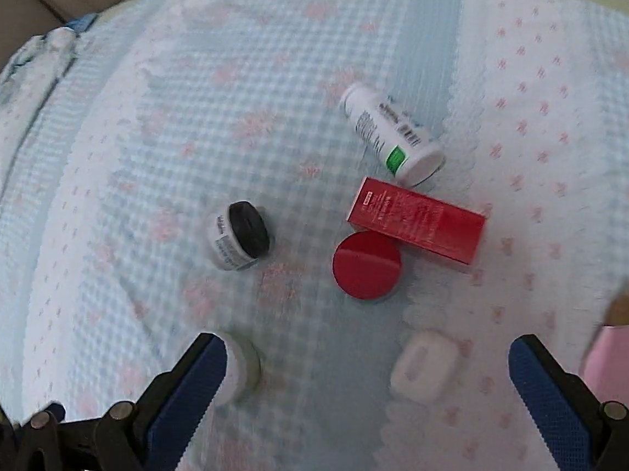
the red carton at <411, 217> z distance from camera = 26.0 cm.
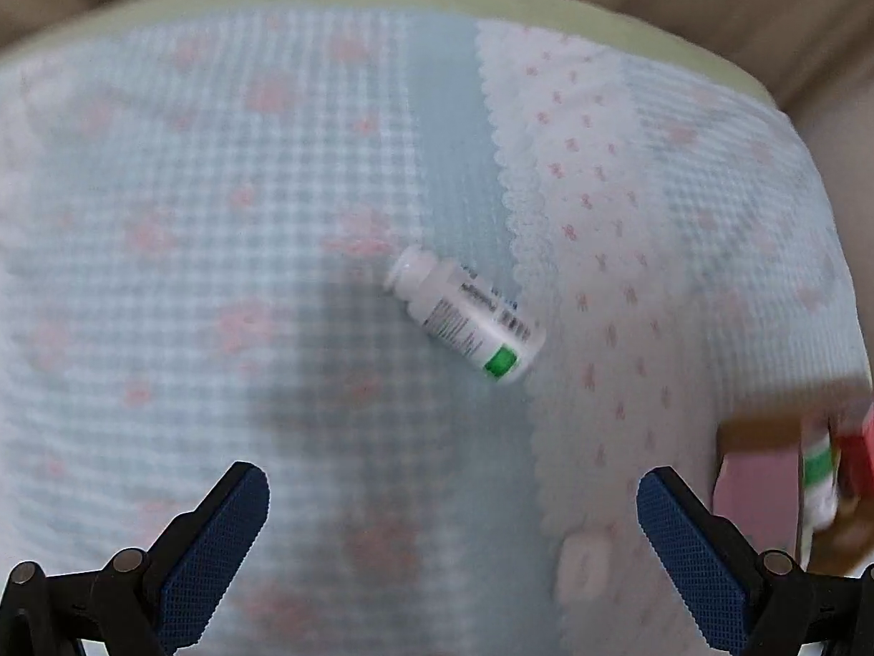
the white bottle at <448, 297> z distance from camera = 29.0 cm.
